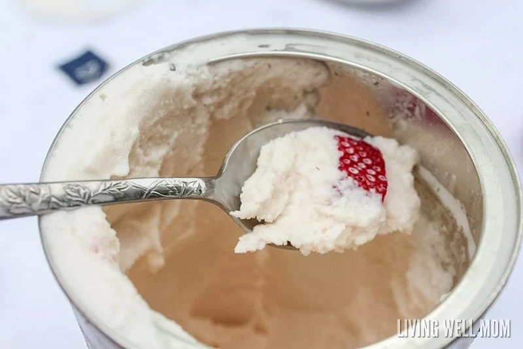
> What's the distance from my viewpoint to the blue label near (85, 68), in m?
0.396 meters
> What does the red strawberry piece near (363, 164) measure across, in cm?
1.3 centimeters
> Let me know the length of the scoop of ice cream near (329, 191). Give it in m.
0.059 meters
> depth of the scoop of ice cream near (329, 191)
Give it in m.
0.281 meters
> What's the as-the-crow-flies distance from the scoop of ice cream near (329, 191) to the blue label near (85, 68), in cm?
16.1 centimeters
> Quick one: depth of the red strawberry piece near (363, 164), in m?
0.287 meters
